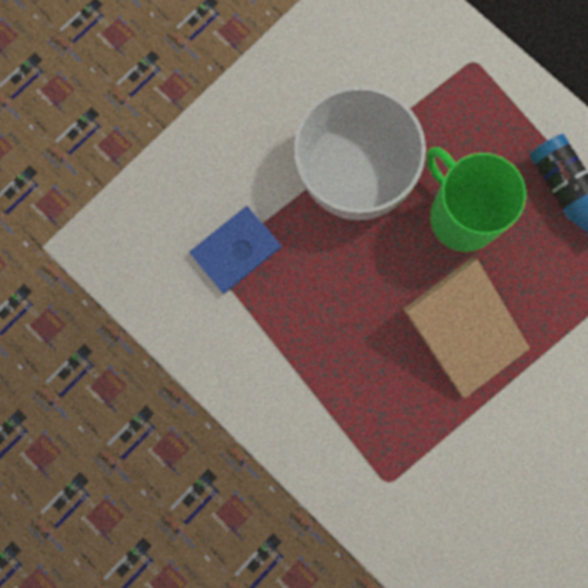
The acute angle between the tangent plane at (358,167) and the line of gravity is 90°.
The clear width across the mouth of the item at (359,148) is 14 cm.
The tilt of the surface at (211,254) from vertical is 90°.
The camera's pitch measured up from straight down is 8°.
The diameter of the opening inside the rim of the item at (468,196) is 9 cm.
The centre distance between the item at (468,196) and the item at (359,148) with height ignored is 15 cm.
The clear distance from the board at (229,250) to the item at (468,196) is 19 cm.
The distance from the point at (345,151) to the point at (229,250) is 19 cm.
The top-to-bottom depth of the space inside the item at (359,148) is 7 cm.
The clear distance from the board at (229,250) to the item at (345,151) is 7 cm.
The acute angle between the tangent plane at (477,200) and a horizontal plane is 0°.
